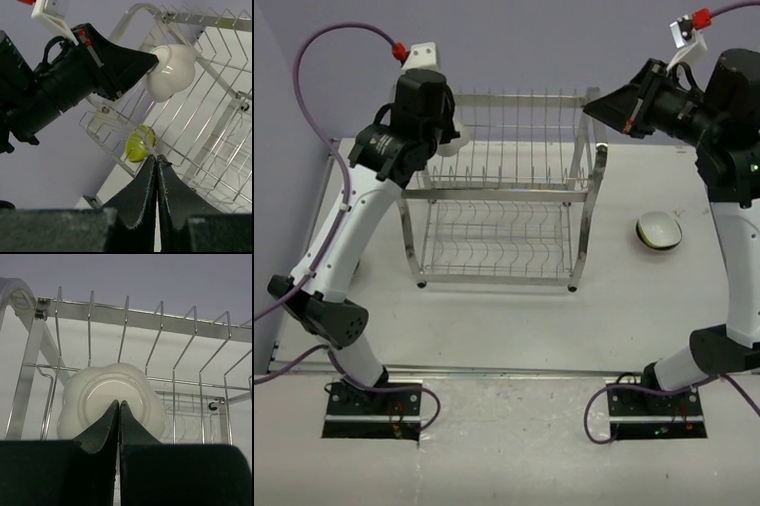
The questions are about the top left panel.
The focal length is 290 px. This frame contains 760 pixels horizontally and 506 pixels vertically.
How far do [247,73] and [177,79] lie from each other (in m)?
0.453

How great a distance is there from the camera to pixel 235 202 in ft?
2.049

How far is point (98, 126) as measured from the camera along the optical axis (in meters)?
0.476

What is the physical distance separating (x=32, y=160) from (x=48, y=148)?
2.15 inches

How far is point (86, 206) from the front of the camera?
96.1 centimetres

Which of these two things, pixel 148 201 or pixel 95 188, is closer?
pixel 148 201

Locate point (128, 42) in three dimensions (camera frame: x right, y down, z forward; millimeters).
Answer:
(7, -251, 864)

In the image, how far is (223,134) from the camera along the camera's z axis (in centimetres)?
71.7

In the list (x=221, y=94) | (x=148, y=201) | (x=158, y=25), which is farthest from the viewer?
(x=221, y=94)

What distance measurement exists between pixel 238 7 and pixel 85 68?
60.3 cm

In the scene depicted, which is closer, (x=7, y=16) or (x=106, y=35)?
(x=7, y=16)

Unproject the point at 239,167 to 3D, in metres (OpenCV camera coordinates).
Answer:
(0.265, 0.098, 0.651)

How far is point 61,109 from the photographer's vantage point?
13.93 inches

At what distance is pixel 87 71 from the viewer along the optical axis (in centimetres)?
34.4

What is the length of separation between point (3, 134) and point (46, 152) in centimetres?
55.7

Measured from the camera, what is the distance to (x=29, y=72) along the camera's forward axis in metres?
0.319

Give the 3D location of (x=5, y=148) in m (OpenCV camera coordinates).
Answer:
(-0.133, 0.025, 0.338)

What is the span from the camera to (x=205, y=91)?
831 millimetres

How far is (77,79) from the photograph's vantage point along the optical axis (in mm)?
342

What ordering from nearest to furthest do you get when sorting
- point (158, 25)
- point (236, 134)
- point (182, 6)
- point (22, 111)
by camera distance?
1. point (22, 111)
2. point (158, 25)
3. point (236, 134)
4. point (182, 6)

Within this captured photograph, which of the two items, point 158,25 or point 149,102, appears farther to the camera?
point 149,102

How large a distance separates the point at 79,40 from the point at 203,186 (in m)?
0.508

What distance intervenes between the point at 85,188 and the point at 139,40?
51.9cm
